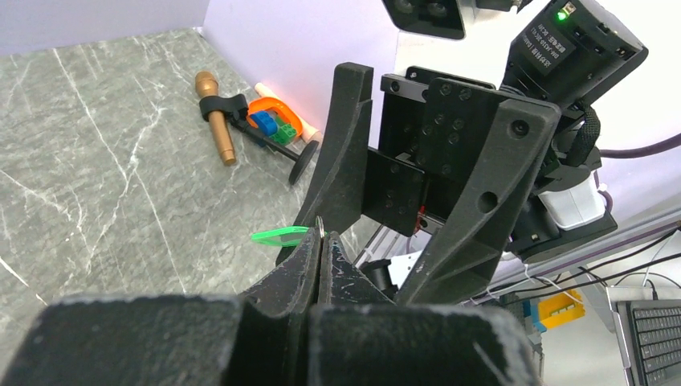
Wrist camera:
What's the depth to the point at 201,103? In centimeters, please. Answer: about 73.8cm
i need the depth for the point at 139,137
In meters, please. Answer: about 0.646m
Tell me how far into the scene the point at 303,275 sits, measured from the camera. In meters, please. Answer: about 0.093m
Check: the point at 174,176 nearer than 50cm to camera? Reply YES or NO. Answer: NO
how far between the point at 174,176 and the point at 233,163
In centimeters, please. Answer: about 12.0cm
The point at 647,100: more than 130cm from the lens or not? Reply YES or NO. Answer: NO
